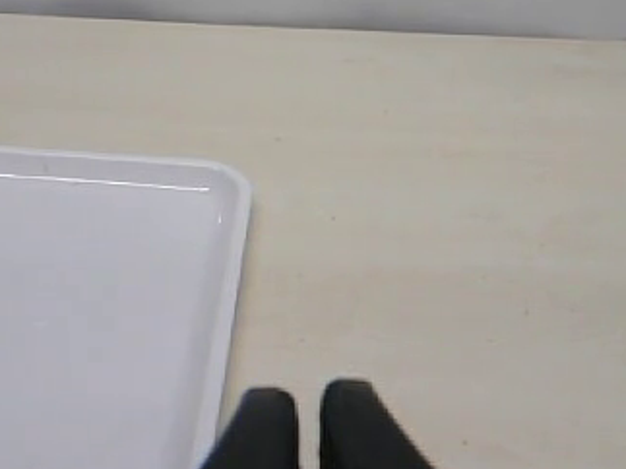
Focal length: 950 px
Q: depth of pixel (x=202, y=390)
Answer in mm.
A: 403 mm
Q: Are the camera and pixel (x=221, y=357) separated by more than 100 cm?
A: no
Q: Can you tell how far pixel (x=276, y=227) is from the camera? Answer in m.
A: 0.504 m
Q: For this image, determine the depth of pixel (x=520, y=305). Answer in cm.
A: 46.8 cm
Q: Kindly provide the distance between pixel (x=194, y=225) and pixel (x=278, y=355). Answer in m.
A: 0.110 m
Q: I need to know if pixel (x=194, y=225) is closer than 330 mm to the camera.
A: no
